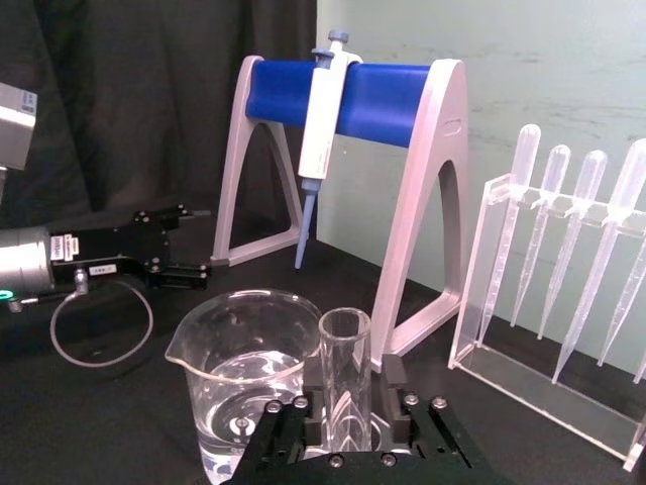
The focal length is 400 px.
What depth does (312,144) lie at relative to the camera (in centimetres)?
38.6

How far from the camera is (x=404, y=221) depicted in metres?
0.343

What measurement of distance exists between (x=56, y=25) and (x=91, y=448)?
2.083ft

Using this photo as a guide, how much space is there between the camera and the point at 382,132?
0.361 metres

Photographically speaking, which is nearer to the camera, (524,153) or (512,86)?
(524,153)

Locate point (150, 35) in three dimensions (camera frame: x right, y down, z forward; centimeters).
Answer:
(-31.0, -37.5, 71.3)

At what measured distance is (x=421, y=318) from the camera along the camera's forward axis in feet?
1.455

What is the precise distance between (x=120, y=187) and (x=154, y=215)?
0.444 meters

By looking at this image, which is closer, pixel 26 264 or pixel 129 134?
pixel 26 264

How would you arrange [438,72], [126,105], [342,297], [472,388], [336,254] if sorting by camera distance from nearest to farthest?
[438,72] → [472,388] → [342,297] → [336,254] → [126,105]

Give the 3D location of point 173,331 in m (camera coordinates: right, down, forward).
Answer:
(-0.163, 0.097, 0.434)

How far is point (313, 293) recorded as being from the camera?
0.518 meters

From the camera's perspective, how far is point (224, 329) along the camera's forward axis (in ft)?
0.939

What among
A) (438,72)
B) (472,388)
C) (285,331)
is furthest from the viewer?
(472,388)

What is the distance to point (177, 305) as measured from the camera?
477 millimetres

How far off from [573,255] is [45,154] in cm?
91.2

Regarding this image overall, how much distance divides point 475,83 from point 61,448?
0.750 meters

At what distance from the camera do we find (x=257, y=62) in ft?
1.608

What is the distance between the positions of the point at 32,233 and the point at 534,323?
78.0 cm

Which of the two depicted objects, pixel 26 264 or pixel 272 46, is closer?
pixel 26 264

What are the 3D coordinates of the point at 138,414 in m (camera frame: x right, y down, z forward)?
(-0.156, 0.146, 0.336)

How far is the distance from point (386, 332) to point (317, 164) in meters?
0.175

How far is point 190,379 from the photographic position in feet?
0.738
